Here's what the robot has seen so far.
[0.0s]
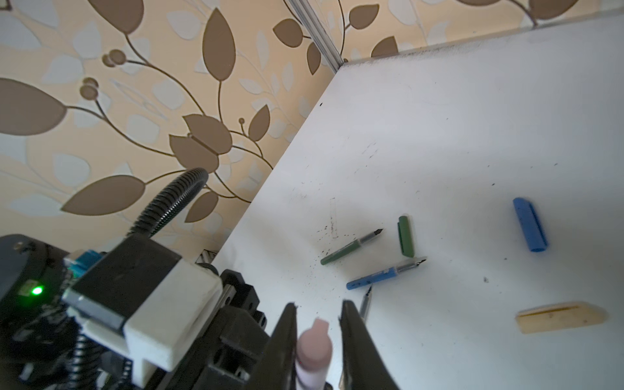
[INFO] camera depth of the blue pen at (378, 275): 31.2 cm
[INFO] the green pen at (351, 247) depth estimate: 36.3 cm
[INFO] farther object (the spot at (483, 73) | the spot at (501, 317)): the spot at (483, 73)
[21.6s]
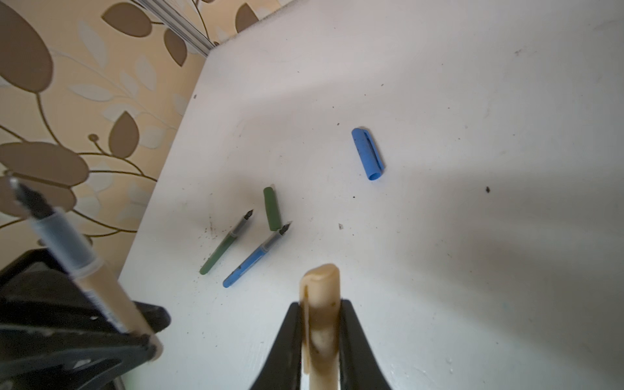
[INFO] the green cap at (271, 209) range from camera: 27.0 cm
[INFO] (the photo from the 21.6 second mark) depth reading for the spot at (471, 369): 13.7 cm
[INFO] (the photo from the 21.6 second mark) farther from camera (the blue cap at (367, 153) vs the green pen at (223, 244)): the green pen
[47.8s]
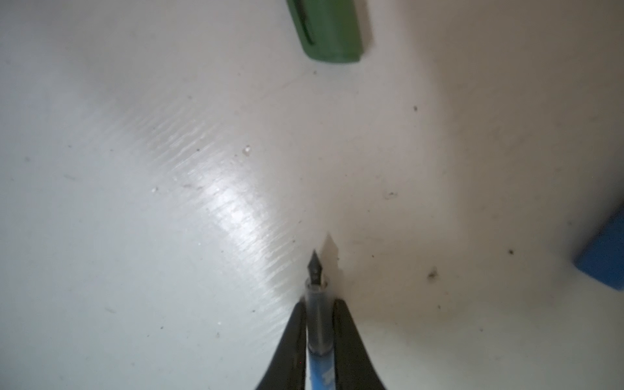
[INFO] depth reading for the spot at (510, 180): 7.8 cm
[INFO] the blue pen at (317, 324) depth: 9.2 cm
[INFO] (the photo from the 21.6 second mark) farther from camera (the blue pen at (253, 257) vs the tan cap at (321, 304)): the blue pen
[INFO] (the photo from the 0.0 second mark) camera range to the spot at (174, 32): 50.8 cm
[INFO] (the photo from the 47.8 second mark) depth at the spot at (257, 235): 8.5 cm
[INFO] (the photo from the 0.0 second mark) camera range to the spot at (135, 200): 55.0 cm
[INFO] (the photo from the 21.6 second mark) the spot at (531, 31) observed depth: 17.4 cm
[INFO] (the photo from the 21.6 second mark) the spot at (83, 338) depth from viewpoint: 11.6 cm
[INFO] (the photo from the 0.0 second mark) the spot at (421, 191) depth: 34.3 cm
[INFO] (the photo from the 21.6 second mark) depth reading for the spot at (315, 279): 8.3 cm
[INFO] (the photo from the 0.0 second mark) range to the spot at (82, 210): 50.0 cm
